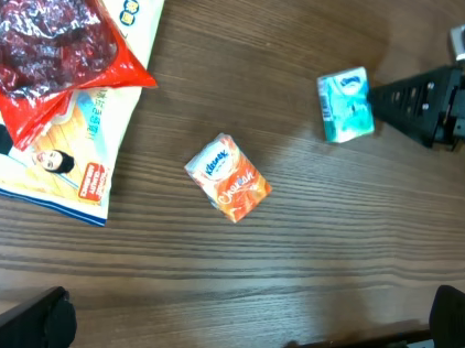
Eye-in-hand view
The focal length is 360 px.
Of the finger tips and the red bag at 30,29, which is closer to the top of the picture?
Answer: The red bag at 30,29 is closer to the top edge than the finger tips.
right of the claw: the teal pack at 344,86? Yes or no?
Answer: Yes.
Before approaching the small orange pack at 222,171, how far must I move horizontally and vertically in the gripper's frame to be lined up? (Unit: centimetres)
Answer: Move the gripper 2.6 centimetres left and 6.5 centimetres down.
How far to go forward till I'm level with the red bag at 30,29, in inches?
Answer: Around 6.7 inches forward.
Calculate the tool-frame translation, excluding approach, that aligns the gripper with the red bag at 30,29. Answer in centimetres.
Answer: The sideways and vertical offset from the gripper's axis to the red bag at 30,29 is 13.8 centimetres left and 5.9 centimetres up.
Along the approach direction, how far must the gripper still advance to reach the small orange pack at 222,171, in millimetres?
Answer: 228 millimetres from the fingertips.
